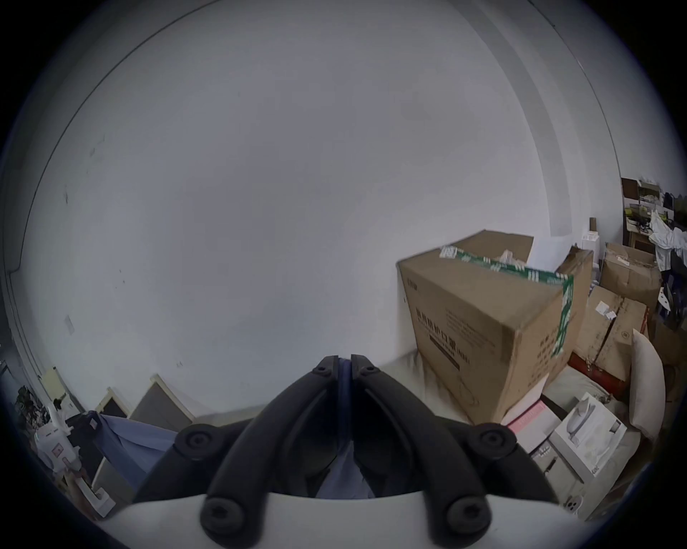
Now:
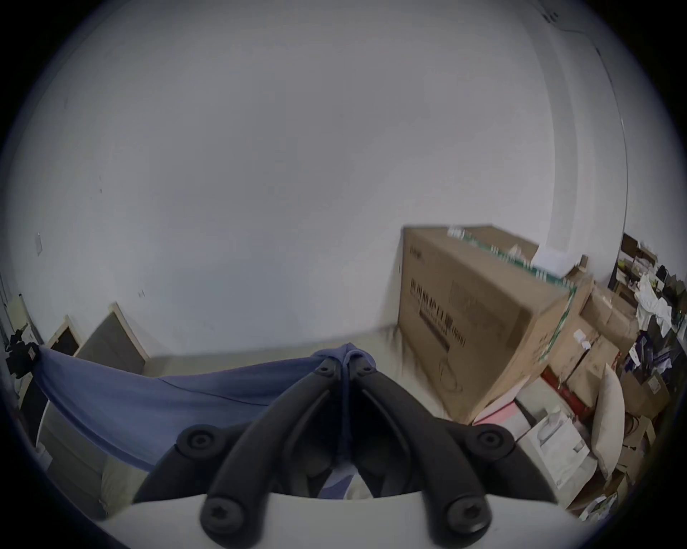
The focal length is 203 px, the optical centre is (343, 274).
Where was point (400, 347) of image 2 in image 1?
[422, 371]
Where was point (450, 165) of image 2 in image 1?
[426, 189]
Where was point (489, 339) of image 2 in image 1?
[486, 356]
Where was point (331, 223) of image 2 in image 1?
[331, 277]
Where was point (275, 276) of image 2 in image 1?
[294, 332]
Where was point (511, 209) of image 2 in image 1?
[501, 206]
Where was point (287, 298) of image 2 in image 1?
[309, 348]
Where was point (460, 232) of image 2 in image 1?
[452, 251]
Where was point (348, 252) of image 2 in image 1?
[352, 298]
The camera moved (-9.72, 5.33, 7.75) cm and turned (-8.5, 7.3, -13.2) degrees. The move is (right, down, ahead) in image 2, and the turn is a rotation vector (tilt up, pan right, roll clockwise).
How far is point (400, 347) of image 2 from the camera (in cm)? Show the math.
Same point in image 1: (422, 371)
Lens distortion: too large to triangulate
Depth ≈ 86.4 cm
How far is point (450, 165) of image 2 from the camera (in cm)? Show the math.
Same point in image 1: (426, 189)
Lens distortion: too large to triangulate
Depth ≈ 69.6 cm
